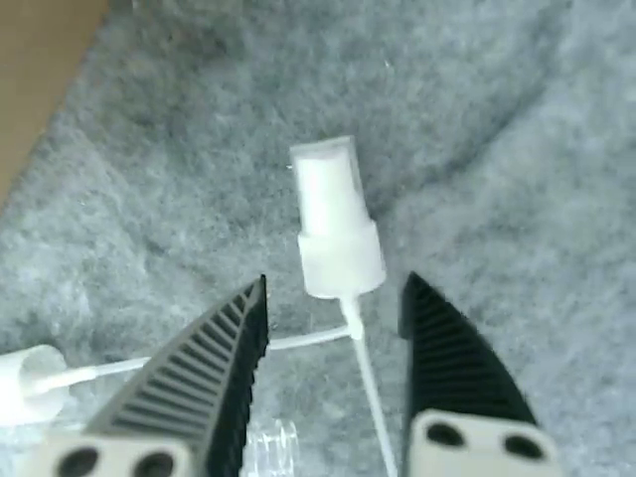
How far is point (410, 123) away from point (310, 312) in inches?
2.65

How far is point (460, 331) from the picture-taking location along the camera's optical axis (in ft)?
0.340

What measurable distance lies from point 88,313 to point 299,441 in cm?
8.9

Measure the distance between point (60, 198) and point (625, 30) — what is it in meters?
0.165

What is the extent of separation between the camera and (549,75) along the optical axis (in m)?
0.119

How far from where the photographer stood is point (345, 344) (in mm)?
152

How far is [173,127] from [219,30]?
0.029 m

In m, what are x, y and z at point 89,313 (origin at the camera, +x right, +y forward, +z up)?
(-0.077, 0.154, -0.024)

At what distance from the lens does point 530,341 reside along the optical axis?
148 mm

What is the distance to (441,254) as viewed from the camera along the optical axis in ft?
0.455

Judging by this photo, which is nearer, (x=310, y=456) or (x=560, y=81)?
(x=560, y=81)

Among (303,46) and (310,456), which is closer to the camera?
(303,46)

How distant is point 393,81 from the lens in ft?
0.398

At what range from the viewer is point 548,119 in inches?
4.83

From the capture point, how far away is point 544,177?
0.128m

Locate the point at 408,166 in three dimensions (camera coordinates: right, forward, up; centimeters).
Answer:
(2.7, 12.9, 2.2)
